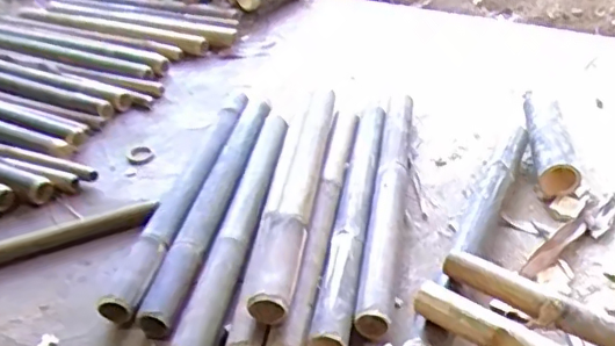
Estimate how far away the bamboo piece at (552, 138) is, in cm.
128.8
